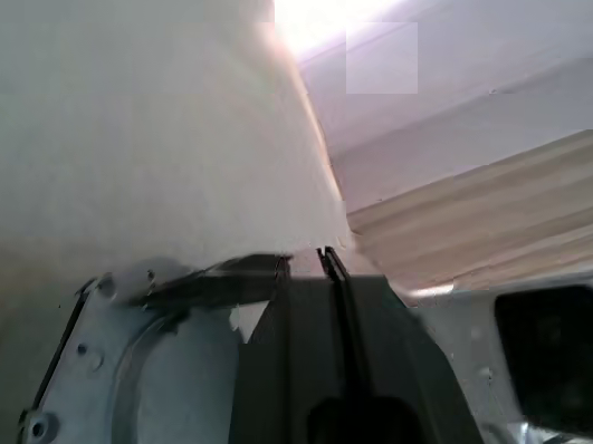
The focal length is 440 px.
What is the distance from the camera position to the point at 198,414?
0.136 metres

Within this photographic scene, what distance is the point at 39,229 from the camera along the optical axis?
0.452ft

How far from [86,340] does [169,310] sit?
3.1cm

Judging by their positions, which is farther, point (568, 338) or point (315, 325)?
point (568, 338)

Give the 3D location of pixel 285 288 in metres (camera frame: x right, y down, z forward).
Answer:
(-0.002, 0.012, 0.079)

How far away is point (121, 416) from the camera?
4.30 inches

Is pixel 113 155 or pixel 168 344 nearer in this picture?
pixel 168 344

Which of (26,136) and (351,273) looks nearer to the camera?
(351,273)

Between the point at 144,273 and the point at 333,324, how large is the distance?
0.081 meters

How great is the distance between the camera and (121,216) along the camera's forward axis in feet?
0.594

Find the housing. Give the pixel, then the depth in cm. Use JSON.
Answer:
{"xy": [107, 365], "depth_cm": 11.0}

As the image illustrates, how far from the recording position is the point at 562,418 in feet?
0.450

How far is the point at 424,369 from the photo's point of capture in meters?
0.064

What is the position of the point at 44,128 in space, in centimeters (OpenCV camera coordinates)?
(-9.1, -3.4, 15.1)

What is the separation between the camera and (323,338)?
69mm

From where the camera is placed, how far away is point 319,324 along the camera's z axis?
0.070 meters

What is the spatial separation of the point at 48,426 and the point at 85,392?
0.012 m

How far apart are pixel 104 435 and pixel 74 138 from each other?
0.112 metres
